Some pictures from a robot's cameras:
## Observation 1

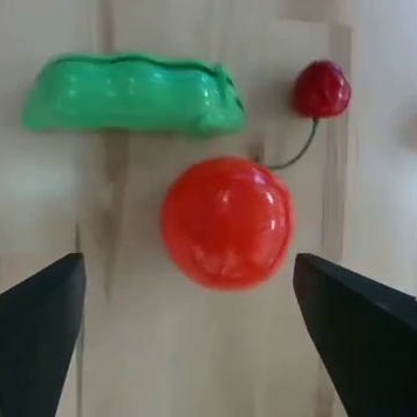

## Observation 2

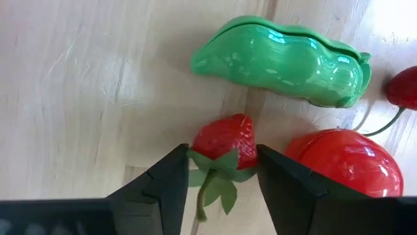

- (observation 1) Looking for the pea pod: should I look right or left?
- left
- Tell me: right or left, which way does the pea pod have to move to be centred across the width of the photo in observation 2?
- left
